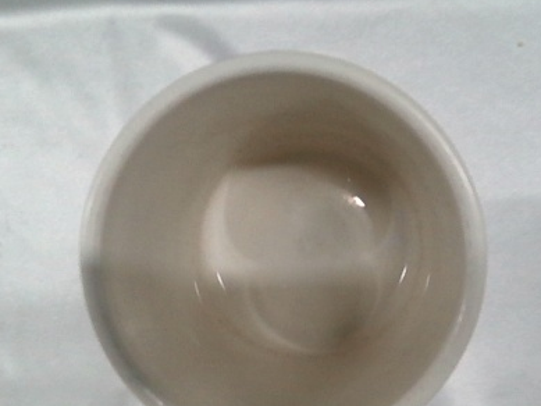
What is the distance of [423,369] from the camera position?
13.6 cm

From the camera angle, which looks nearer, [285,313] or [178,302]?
[178,302]

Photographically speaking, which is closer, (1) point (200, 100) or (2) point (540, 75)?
(1) point (200, 100)

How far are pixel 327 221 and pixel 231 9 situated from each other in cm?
23.9

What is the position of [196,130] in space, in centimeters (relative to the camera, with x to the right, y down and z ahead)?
(-1.9, -1.9, 14.6)

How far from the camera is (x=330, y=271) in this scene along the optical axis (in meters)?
0.20

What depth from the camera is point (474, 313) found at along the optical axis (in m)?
0.14

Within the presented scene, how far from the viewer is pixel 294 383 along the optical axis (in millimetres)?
169

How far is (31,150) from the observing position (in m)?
0.42

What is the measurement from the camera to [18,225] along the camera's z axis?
1.362ft

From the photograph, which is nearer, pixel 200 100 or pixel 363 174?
pixel 200 100

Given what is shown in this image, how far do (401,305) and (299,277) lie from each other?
0.127 ft

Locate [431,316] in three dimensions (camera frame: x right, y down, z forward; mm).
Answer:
(49, 35, 159)

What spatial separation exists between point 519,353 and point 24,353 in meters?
0.35

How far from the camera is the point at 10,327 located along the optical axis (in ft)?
1.35

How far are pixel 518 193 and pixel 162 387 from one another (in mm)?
278

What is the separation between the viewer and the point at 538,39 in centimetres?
33.5

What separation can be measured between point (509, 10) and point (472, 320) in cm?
27.4

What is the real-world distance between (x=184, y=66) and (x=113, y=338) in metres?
0.30

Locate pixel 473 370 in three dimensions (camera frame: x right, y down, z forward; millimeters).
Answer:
(131, 108, 328)

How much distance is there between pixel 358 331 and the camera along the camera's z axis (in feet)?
0.64

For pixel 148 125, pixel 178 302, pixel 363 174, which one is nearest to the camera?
pixel 148 125

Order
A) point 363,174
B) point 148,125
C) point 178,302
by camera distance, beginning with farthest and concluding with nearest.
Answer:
point 363,174 → point 178,302 → point 148,125
